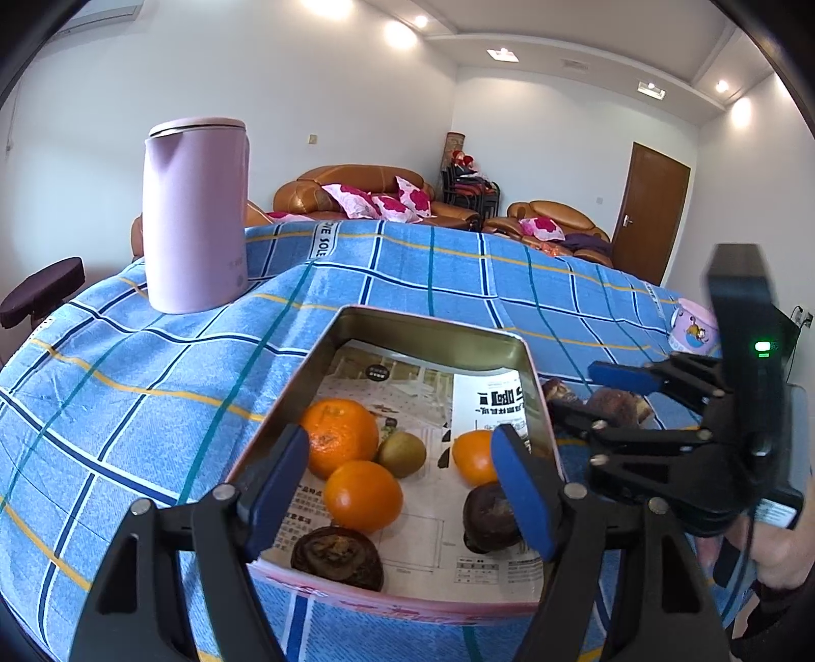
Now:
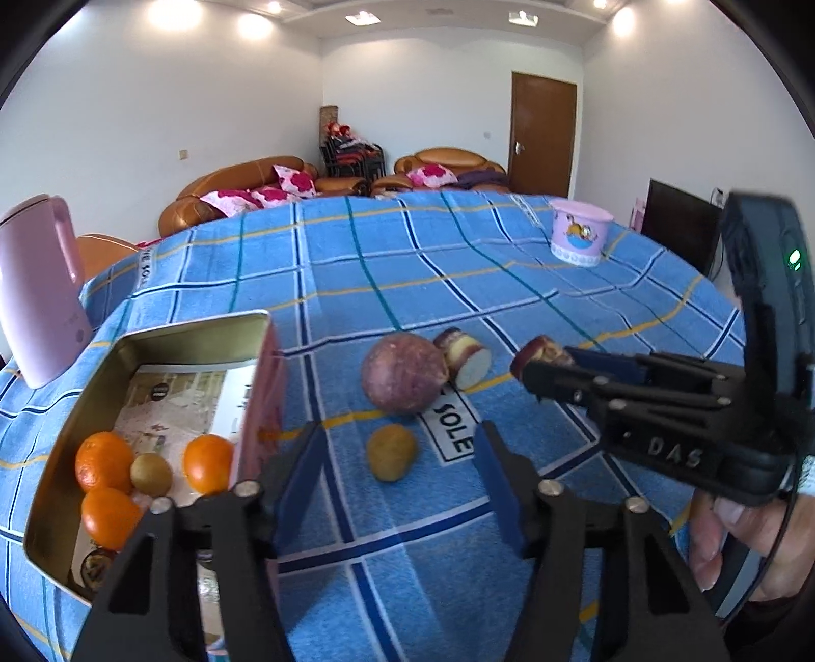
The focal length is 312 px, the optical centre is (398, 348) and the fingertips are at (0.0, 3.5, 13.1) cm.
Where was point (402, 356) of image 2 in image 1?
[624, 405]
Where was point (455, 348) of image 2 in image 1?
[638, 407]
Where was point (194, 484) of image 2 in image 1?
[470, 474]
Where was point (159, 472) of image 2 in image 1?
[414, 454]
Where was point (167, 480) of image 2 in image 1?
[419, 463]
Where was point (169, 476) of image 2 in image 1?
[422, 461]
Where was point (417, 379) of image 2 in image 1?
[629, 423]
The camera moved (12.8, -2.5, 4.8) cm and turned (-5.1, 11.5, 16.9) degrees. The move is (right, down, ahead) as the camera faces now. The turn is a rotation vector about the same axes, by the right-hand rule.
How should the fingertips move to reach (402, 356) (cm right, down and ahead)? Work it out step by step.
Same point in image 1: (624, 405)
Lens distortion: too large to triangulate
Estimated depth ~ 16.6 cm
Right of the camera = (x - centre x) * depth / focal length = (402 - 398) * 16.6 / 312 = 0.2 cm
Down from the camera = (y - centre y) * depth / focal length = (356 - 348) * 16.6 / 312 = 0.4 cm
Offset = (right, down, depth) - fingertips = (0.2, 0.4, 16.6) - (0.0, 3.5, 13.1) = (0.2, -3.1, 3.5) cm
Would closing now pinch that exact spot? no
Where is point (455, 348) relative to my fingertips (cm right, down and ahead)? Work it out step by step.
Same point in image 1: (638, 407)
Lens distortion: too large to triangulate
Estimated depth ~ 19.4 cm
Right of the camera = (x - centre x) * depth / focal length = (455 - 398) * 19.4 / 312 = 3.5 cm
Down from the camera = (y - centre y) * depth / focal length = (348 - 348) * 19.4 / 312 = 0.0 cm
Offset = (right, down, depth) - fingertips = (3.5, 0.0, 19.4) - (0.0, 3.5, 13.1) = (3.5, -3.5, 6.3) cm
Would closing now pinch that exact spot? no
